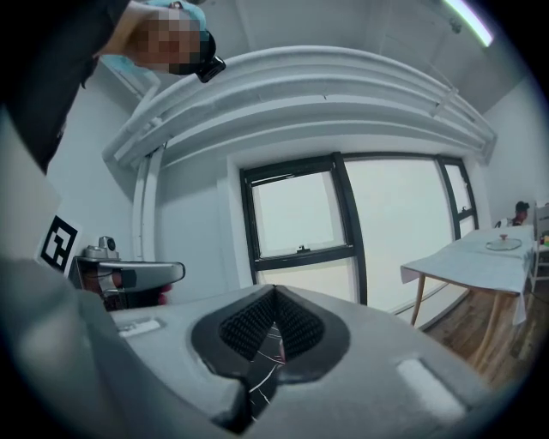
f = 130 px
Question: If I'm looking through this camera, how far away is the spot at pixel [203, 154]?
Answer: approximately 97.7cm

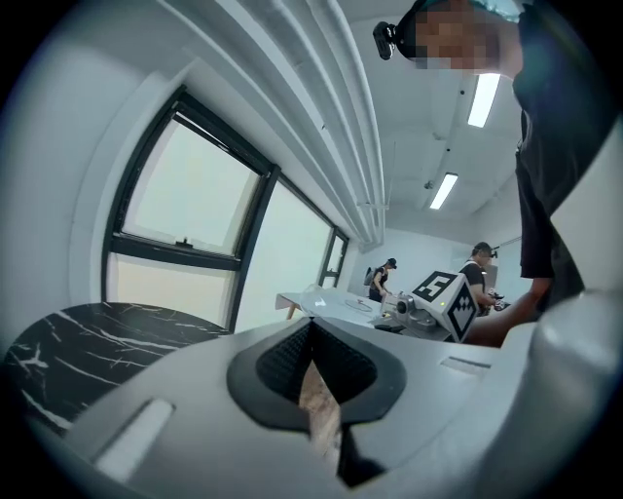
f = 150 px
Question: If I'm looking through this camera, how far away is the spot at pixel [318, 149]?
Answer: approximately 119.2cm

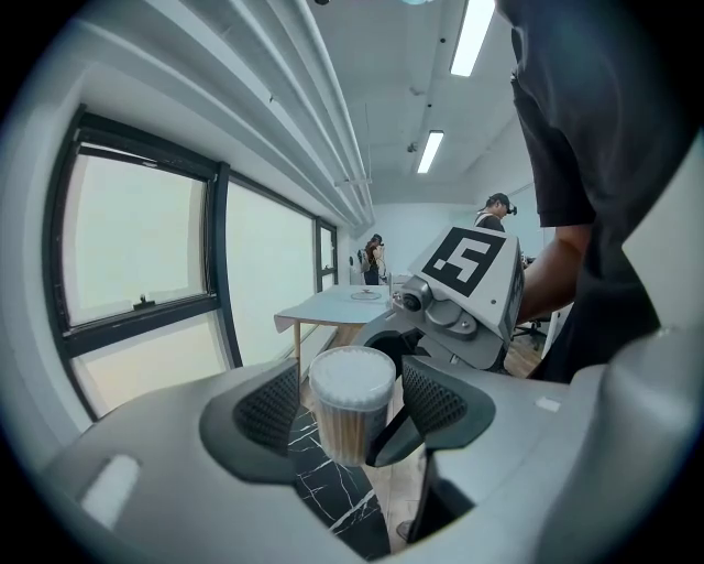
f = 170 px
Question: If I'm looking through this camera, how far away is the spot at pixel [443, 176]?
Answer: approximately 380.8cm

